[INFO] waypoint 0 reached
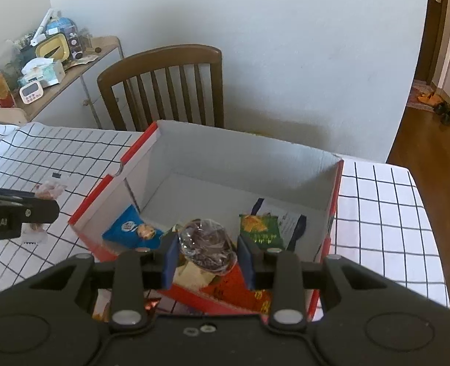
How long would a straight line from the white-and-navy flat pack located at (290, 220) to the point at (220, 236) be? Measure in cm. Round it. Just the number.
25
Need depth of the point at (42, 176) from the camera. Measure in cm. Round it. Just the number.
50
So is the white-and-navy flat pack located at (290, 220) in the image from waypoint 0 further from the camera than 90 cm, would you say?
nope
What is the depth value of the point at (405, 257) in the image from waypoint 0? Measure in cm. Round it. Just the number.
33
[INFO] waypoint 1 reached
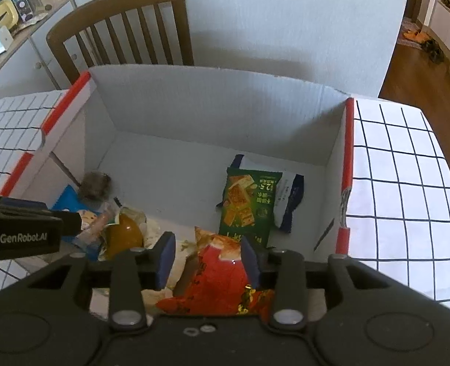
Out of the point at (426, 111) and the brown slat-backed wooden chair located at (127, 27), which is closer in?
brown slat-backed wooden chair located at (127, 27)
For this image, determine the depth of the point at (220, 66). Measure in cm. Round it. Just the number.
108
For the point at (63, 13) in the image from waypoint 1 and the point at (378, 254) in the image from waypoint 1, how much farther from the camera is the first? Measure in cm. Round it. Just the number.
50
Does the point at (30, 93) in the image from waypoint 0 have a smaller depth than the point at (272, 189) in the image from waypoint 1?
nope
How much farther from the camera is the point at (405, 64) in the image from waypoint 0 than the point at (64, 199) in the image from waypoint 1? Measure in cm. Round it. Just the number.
60
